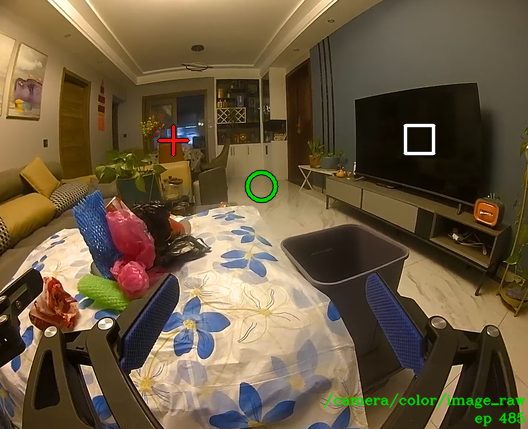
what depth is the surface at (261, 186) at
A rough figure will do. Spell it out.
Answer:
Three hundred ninety centimetres
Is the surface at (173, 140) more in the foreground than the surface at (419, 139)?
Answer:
No
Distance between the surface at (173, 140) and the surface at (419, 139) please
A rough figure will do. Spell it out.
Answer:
Four hundred sixty-one centimetres
